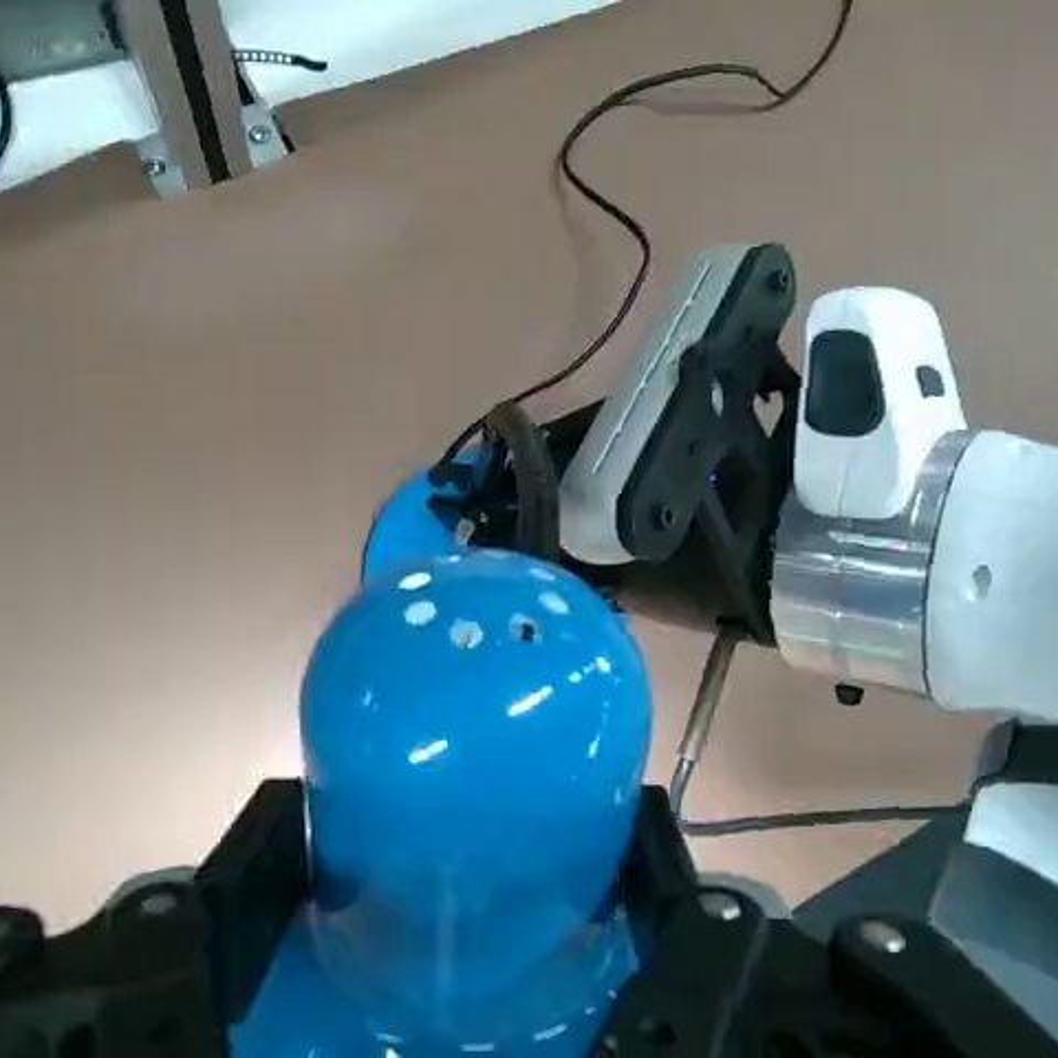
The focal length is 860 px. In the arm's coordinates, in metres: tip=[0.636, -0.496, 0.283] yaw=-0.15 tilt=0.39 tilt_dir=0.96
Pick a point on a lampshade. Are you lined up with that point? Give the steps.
Lampshade: at (470, 781)
Going straight down, the gripper lands at: (470, 818)
Gap right in the image: about -0.005 m
Gap up in the image: about 0.009 m
Image right, in the arm's axes = (cos(yaw), sin(yaw)) = (cos(-0.15), sin(-0.15)) = (0.989, -0.149)
Image up, in the arm's axes = (-sin(yaw), cos(yaw)) = (0.149, 0.989)
Move = gap right * image right + gap up * image up = -0.005 * (0.989, -0.149) + 0.009 * (0.149, 0.989) = (-0.004, 0.010) m
Target = tip + move = (0.636, -0.496) + (-0.004, 0.010) = (0.632, -0.486) m
Length of the move = sqrt((-0.004)^2 + 0.010^2) = 0.011 m
Lined up (within 0.02 m)? 0.011 < 0.02, so yes
